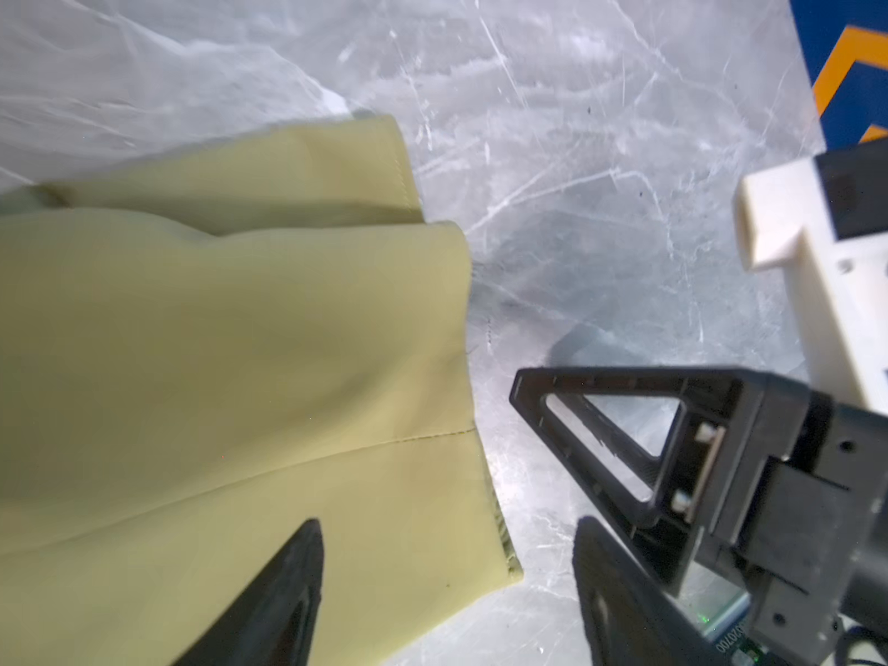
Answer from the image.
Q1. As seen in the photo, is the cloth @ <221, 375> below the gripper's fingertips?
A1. no

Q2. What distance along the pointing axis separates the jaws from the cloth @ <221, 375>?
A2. ~7.0 centimetres

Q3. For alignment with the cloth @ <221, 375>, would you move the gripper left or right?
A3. left

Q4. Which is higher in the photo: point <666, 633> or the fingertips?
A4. the fingertips

